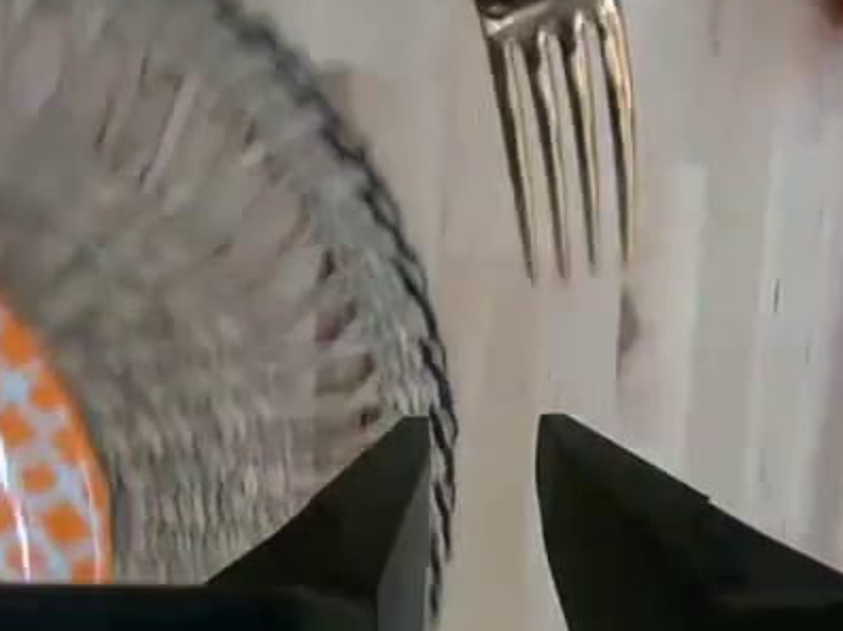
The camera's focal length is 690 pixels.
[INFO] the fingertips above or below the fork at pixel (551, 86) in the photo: Below
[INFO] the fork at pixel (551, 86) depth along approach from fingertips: 0.180m
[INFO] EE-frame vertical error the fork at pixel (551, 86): 0.049m up
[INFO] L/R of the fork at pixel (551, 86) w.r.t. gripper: Right
